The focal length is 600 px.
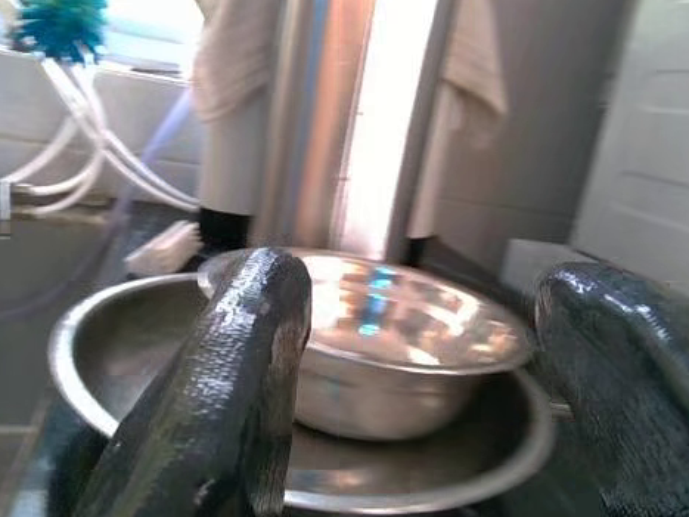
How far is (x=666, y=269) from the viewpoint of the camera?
463 millimetres

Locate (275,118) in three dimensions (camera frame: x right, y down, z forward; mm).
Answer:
(-46, -90, 378)

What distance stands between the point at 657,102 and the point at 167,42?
0.48 m

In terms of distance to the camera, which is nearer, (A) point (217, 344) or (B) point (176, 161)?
(A) point (217, 344)

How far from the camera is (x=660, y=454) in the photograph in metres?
0.07

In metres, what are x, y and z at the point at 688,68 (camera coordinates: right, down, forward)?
(0.273, -0.151, 0.464)

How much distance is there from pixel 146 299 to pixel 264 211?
12.6 centimetres

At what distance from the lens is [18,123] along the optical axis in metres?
0.53

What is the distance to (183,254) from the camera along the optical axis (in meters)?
0.43

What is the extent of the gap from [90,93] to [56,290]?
0.19 m

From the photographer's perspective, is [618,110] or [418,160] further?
[618,110]

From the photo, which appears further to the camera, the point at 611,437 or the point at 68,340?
the point at 68,340

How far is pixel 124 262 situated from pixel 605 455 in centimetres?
39.7

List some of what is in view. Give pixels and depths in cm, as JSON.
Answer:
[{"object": "bowl", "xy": [415, 344], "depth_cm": 28.9}]

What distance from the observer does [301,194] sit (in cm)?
37.8

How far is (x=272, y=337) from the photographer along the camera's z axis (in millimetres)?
71

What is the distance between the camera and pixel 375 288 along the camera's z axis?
321mm

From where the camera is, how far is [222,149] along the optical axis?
18.34 inches
